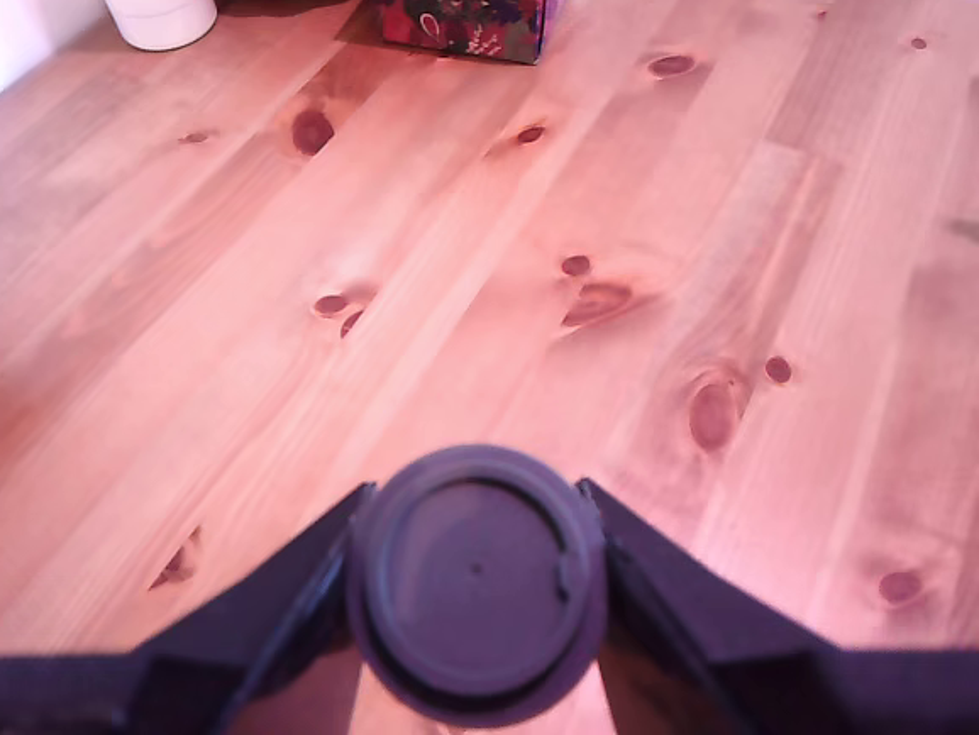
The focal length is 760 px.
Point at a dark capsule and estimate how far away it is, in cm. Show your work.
Position in the image: (476, 581)
Opposite edges: (348, 587), (602, 587)
Size in the image = 602 - 348 = 254 px
Real size: about 3.2 cm
Depth = focal length * real size / size in the image = 760 * 3.2 / 254 = 9.6 cm
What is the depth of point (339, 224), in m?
0.423
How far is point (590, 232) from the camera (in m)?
0.405
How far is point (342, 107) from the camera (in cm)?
48.2
